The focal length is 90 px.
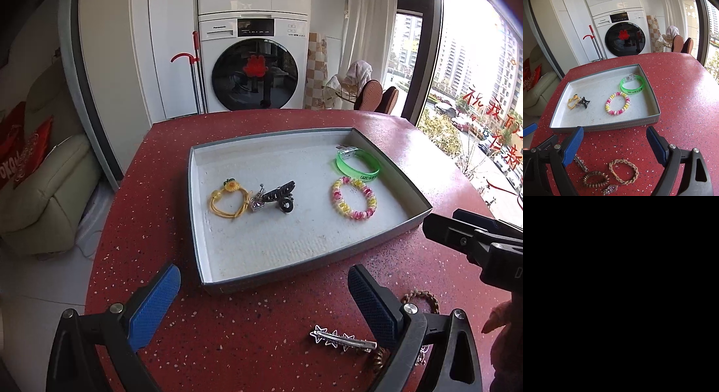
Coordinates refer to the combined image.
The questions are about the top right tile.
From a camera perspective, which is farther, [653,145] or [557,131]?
[557,131]

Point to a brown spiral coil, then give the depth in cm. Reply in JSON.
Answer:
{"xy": [595, 173], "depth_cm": 12.7}

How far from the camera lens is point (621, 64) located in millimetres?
407

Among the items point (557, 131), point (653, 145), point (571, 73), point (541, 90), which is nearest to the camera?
point (653, 145)

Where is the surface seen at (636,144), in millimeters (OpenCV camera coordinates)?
(33, 96, 176)

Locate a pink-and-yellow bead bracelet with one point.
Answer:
(607, 105)

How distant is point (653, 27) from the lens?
34.96 inches

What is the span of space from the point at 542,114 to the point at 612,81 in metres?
0.349

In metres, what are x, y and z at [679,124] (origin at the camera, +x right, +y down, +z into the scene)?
(0.138, 0.060, 0.179)

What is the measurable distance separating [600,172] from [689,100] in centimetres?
28.1

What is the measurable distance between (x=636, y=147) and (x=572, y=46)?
1069mm

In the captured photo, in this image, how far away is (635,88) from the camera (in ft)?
0.910

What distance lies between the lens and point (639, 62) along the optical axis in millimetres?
394

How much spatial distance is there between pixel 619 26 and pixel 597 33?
0.949 ft

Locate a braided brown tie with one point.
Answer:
[624,161]

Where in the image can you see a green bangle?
(632, 91)

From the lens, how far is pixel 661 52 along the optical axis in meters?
0.430

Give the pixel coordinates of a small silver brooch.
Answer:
[611, 188]

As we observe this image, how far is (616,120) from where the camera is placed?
0.724 ft

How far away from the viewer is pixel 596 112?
248 millimetres

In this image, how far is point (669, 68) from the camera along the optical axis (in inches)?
12.75
